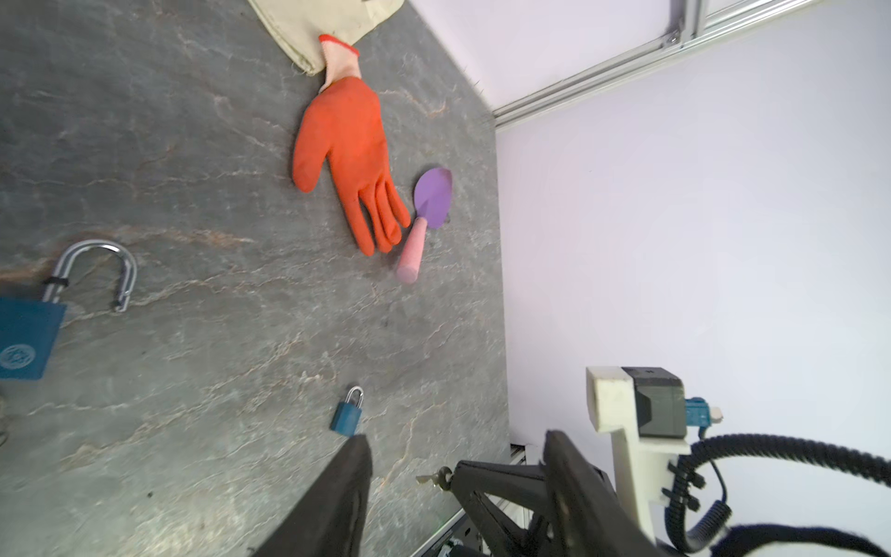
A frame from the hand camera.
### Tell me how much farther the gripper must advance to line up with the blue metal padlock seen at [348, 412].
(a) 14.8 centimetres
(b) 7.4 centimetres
(a)

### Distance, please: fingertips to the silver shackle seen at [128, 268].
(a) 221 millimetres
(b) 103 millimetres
(a)

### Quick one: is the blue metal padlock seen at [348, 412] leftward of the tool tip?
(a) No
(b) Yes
(b)

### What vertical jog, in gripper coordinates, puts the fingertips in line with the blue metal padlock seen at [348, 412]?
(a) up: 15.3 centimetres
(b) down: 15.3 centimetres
(b)

